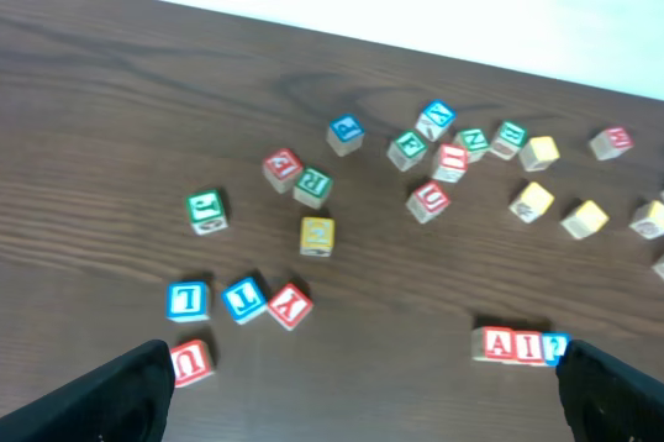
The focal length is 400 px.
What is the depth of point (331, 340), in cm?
38.8
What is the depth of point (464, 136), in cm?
46.5
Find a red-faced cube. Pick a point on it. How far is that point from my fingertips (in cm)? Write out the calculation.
Where the fingertips would meet: pixel (358, 364), depth ≈ 9.5 cm
Red-faced cube: pixel (291, 304), depth ≈ 36.5 cm
Forward = object depth - fingertip depth = 36.5 - 9.5 = 27.0 cm
Right of the fingertips ≈ -6.3 cm
Down from the fingertips ≈ 4.1 cm
Straight-line distance = √(forward² + right² + down²) = √(27.0² + (-6.3)² + 4.1²) = 28.0 cm
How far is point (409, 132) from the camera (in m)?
0.454
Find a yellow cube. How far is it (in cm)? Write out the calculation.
Position in the image: (316, 226)
Edges: (301, 237), (333, 237)
Size in pixels = 333 - 301 = 32 px
Physical size ≈ 3.1 cm
Distance from the camera = focal length × physical size / size in pixels = 400 × 3.1 / 32 = 38.8 cm
